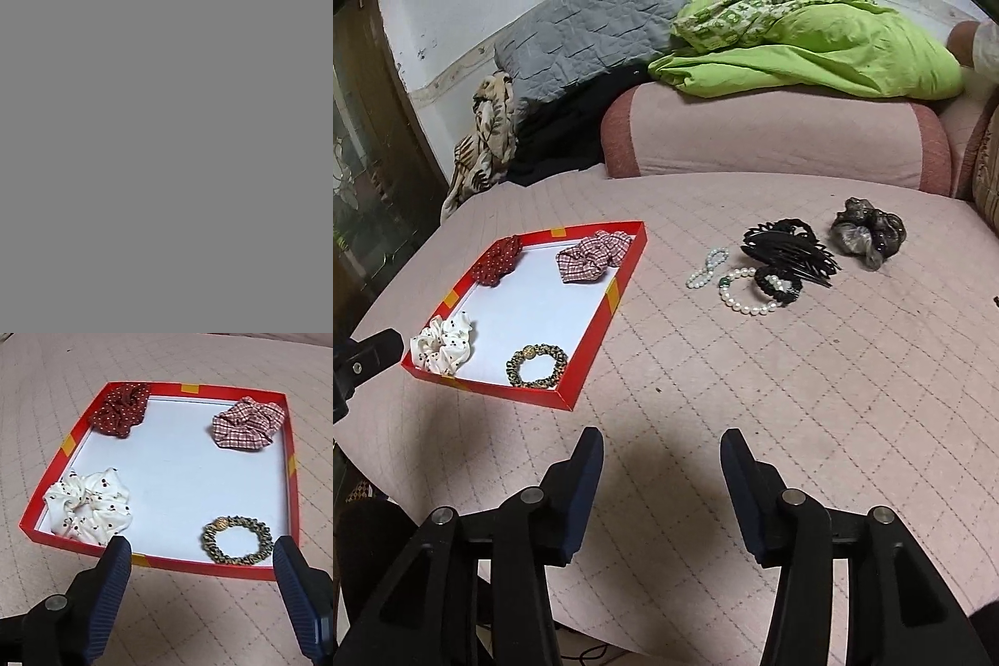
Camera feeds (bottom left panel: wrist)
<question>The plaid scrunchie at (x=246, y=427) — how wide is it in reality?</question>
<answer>about 8.6 centimetres</answer>
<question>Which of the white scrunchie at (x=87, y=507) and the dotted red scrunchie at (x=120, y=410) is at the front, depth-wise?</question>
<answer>the white scrunchie</answer>
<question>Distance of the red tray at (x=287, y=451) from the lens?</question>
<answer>about 34.5 centimetres</answer>
